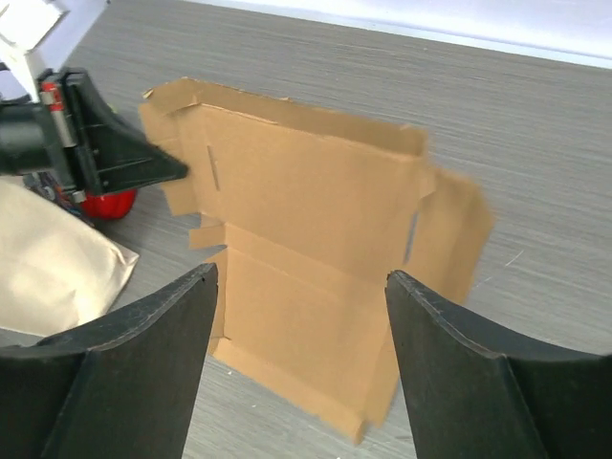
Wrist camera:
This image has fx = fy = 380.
Next: pixel (553, 224) or pixel (254, 176), which is closer to the camera?
That's pixel (254, 176).

dist pixel (188, 392) to pixel (101, 179)? Use mm.
That's roughly 277 millimetres.

What's the depth of pixel (542, 257) in this frame? Use mm.
Around 446 millimetres.

Which one is more in the foreground, pixel (188, 392) or pixel (163, 315)?
Pixel (163, 315) is nearer.

What's the distance from my viewpoint to pixel (556, 316)? Use mm.
Around 420 millimetres.

Please report the distance between the lens and pixel (101, 179). Use mm.
Looks like 332 millimetres.

Straight-line distance, pixel (163, 315) to pixel (553, 224)? Use mm.
About 498 millimetres apart.

What distance separates pixel (556, 316) from pixel (254, 176)? Use mm.
Somewhere around 370 millimetres.

